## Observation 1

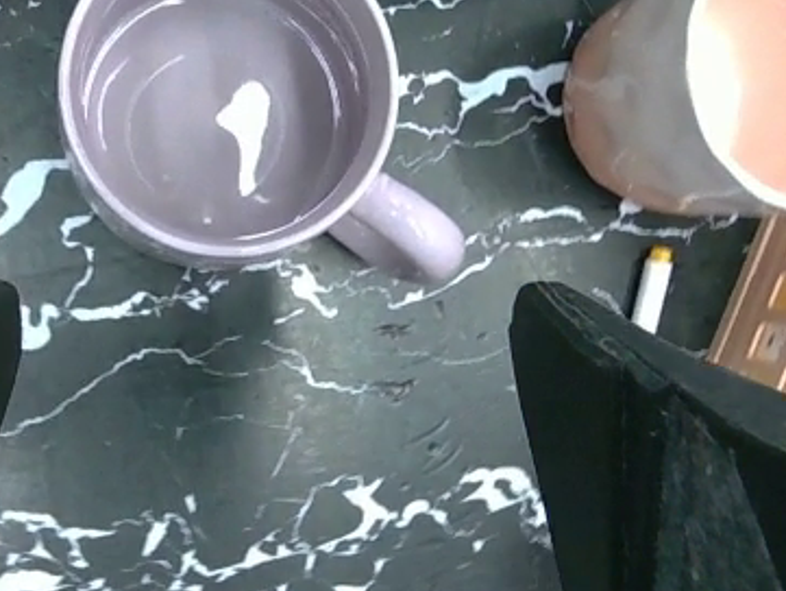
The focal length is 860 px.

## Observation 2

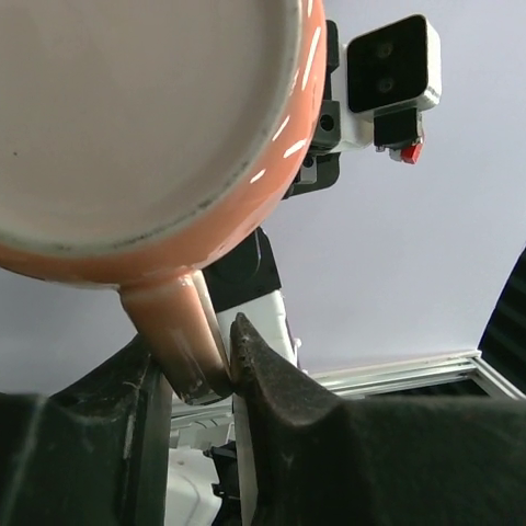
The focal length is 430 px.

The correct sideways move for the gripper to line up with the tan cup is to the left.
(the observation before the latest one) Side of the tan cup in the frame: right.
